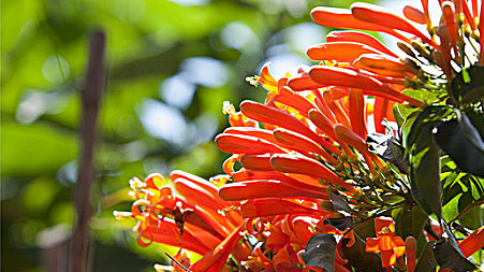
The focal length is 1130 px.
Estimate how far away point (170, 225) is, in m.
0.787
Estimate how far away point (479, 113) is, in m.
0.636
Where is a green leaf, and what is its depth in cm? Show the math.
Pixel: (425, 168)
Edge pixels: (423, 111), (430, 213)
Apparent size = √((430 - 423)² + (213 - 111)²) = 102 px
Real size ≈ 5.4 cm
Distance = focal length · real size / apparent size = 1130 · 5.4 / 102 = 59.8 cm
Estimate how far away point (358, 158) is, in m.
0.700
